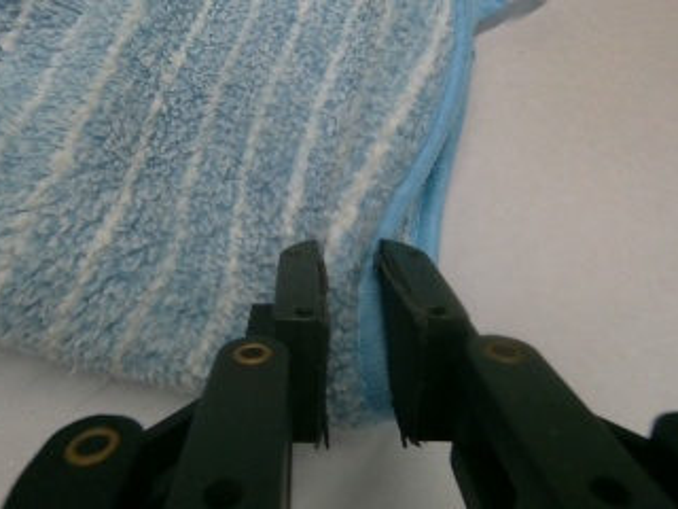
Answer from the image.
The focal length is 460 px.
Length of the straight line joining the spot at 318,43 and the spot at 251,92?
A: 45 millimeters
B: 26 millimeters
C: 16 millimeters
D: 76 millimeters
B
Depth-wise, the spot at 32,181 or the spot at 672,107: which comes first?
A: the spot at 32,181
B: the spot at 672,107
A
Could you work out the distance between the spot at 49,83 and the spot at 632,194?
A: 111 millimeters
B: 173 millimeters
B
i need the depth for the spot at 251,92
A: 132 millimeters
B: 261 millimeters
C: 34 millimeters
D: 67 millimeters
A
From where this photo was taken, how far away is the spot at 632,194?
A: 256 millimeters
B: 148 millimeters
B
What's the distance from my viewpoint to the spot at 49,83?
A: 119 millimeters
B: 224 millimeters
C: 33 millimeters
D: 63 millimeters
A
